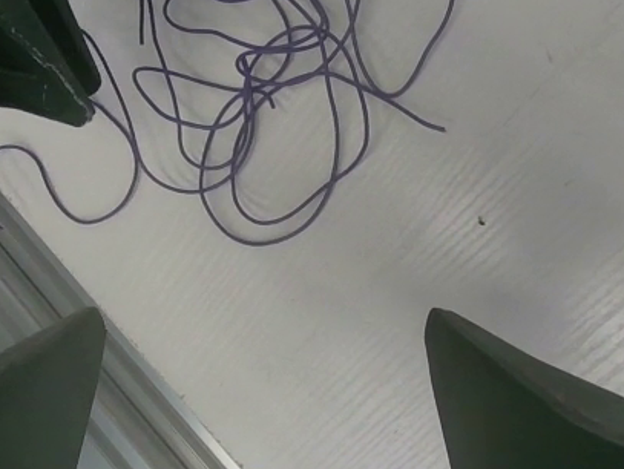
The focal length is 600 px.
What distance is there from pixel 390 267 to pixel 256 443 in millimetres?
109

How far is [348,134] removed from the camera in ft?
0.896

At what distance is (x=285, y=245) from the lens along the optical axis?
281mm

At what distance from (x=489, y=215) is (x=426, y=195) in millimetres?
27

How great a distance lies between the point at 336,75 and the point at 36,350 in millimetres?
201

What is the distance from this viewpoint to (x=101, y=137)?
1.022 ft

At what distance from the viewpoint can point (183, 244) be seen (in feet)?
0.976

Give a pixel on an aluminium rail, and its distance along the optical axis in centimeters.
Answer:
(157,409), 30.2 centimeters

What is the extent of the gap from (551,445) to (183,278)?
0.234 metres

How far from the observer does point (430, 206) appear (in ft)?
0.861

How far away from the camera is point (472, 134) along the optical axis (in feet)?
0.845

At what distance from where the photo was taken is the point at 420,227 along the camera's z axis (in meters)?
0.264

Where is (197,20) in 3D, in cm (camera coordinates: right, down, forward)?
(-5.7, -10.6, 29.5)

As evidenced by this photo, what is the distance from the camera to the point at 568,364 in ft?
0.809

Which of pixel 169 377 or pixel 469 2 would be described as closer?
pixel 469 2

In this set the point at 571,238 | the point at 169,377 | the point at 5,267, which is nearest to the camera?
the point at 571,238

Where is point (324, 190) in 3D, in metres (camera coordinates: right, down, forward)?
(0.005, -0.020, 0.276)

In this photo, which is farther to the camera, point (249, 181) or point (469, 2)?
point (249, 181)
